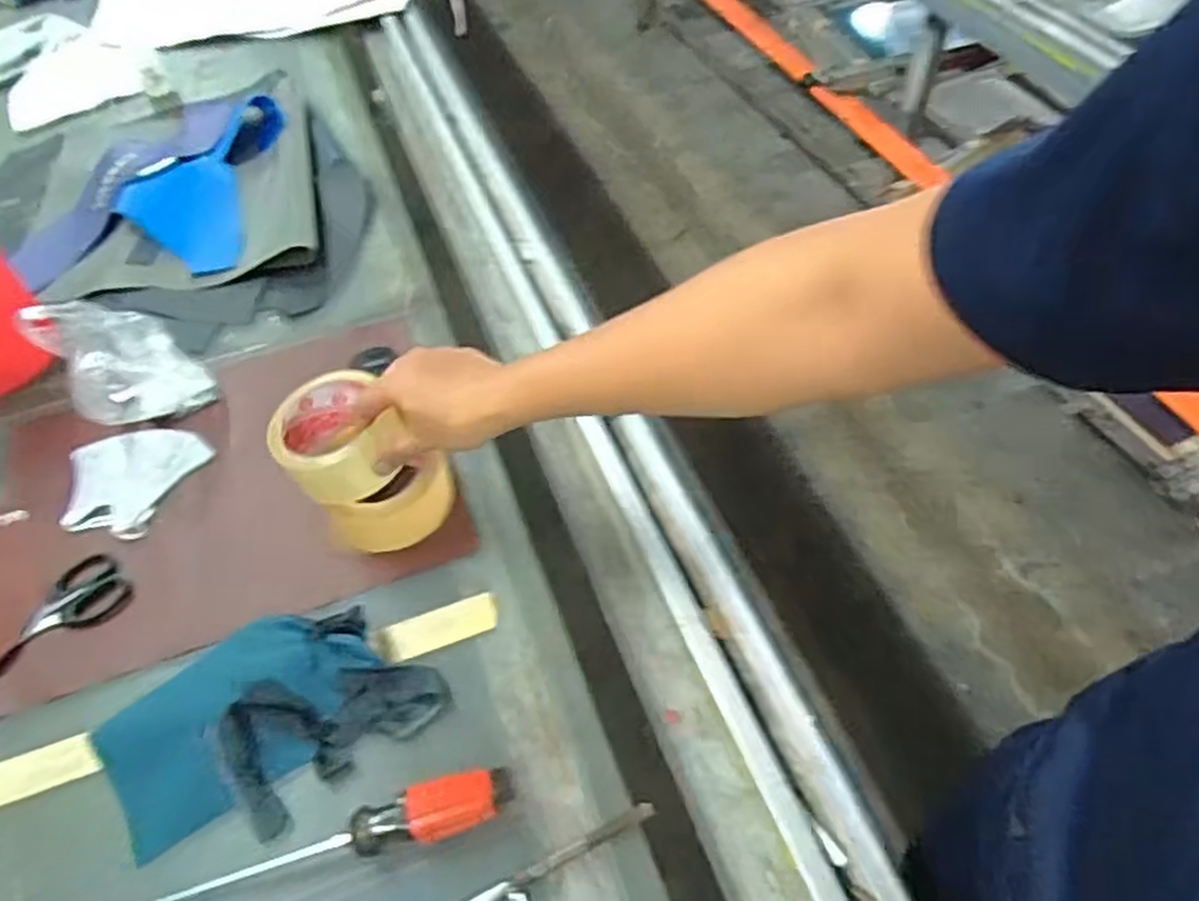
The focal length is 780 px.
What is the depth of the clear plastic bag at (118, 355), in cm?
73.3
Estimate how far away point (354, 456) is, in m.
0.586
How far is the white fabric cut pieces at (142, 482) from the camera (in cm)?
71.2
